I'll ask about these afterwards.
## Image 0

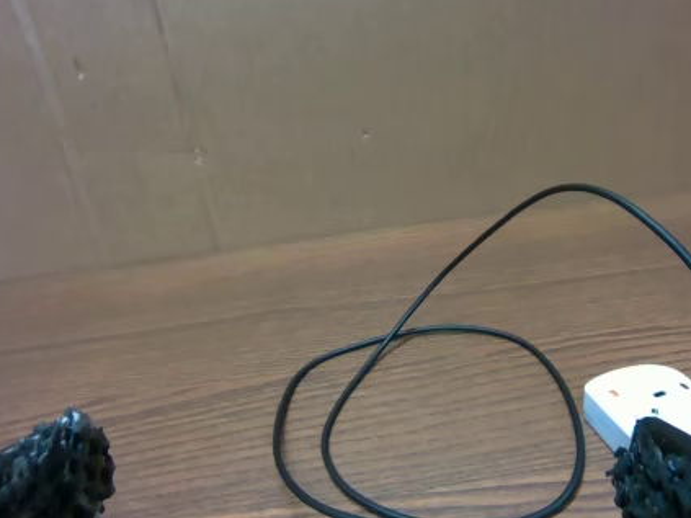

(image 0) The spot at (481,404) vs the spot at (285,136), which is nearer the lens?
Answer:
The spot at (481,404)
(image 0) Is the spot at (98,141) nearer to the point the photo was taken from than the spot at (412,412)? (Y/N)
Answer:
N
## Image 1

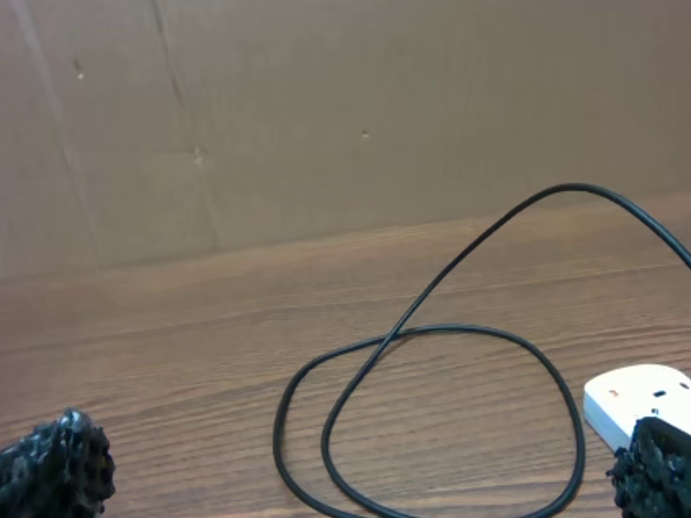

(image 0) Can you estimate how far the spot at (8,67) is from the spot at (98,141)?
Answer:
113 mm
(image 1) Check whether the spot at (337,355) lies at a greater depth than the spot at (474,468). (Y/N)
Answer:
Y
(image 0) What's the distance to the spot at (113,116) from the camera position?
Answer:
592 mm
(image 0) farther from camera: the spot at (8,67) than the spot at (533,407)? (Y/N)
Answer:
Y
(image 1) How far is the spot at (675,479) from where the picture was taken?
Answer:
78 mm
